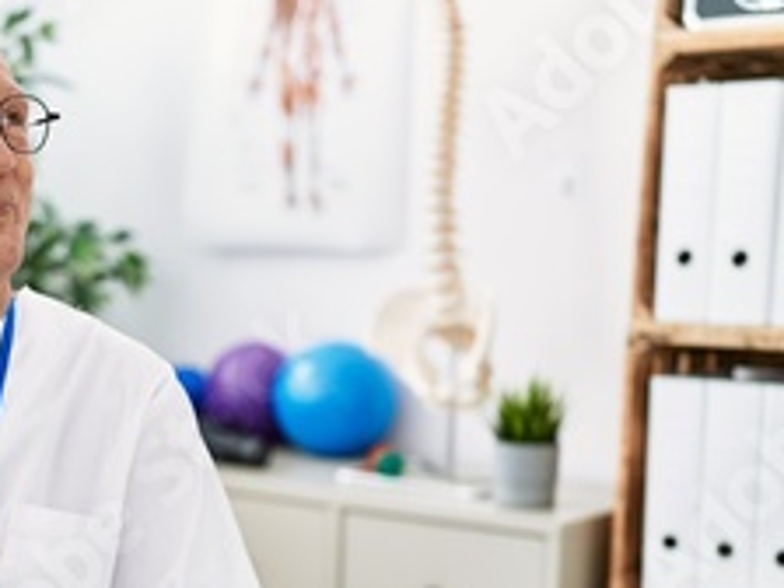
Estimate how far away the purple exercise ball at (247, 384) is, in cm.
303.7
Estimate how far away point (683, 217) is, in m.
2.287
